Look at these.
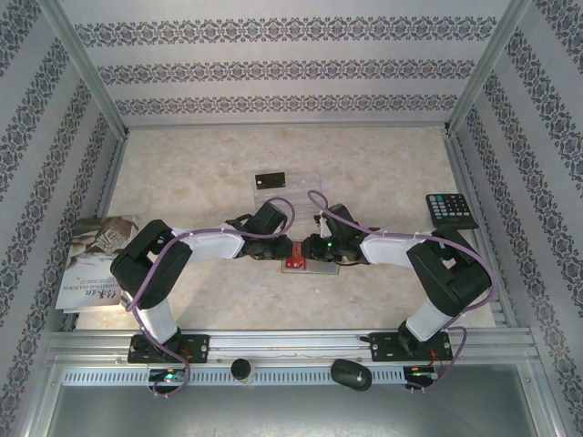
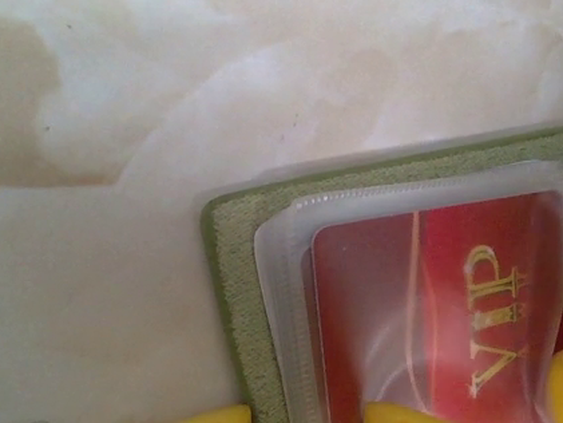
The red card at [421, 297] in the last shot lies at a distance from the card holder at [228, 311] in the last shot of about four centimetres.
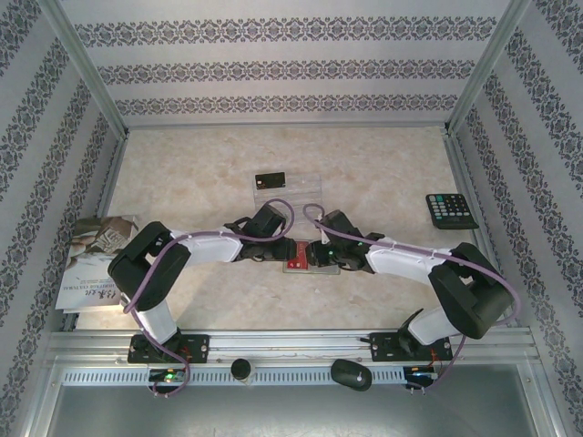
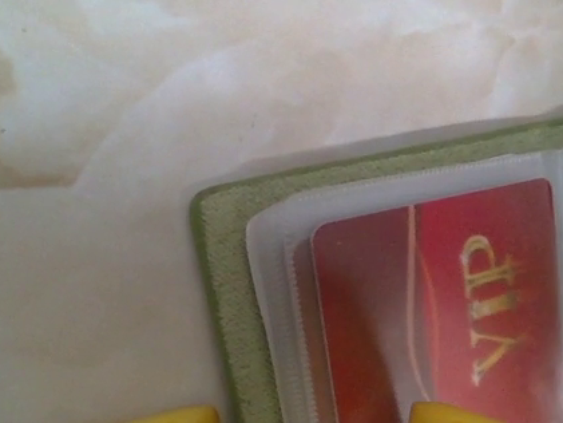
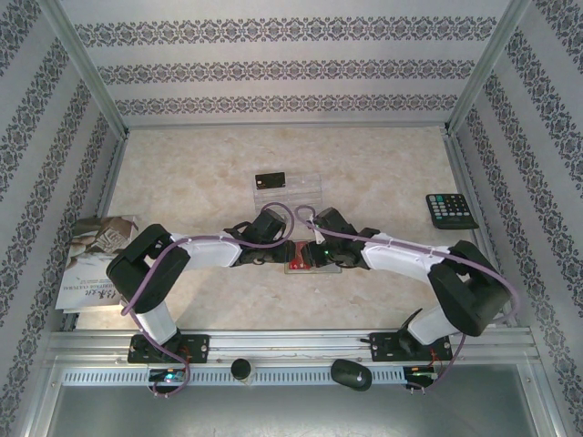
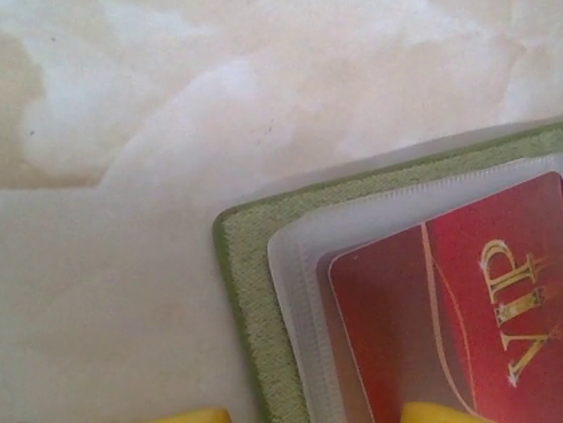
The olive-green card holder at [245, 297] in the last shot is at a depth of nine centimetres.
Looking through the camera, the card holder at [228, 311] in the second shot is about nine centimetres away.
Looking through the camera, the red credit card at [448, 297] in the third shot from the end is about ten centimetres away.
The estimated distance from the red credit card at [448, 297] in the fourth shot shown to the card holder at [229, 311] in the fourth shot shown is four centimetres.
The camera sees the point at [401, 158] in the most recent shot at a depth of ten centimetres.
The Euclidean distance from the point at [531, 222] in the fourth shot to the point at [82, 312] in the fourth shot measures nine centimetres.
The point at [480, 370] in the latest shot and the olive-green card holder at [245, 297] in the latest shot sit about five centimetres from each other.
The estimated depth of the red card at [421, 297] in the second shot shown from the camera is ten centimetres.
